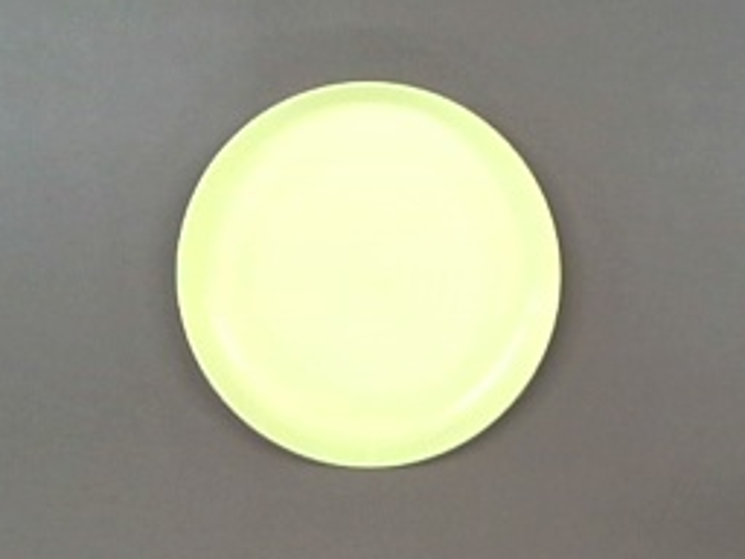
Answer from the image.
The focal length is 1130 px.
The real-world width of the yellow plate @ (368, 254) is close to 184 mm.
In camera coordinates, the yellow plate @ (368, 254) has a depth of 551 mm.
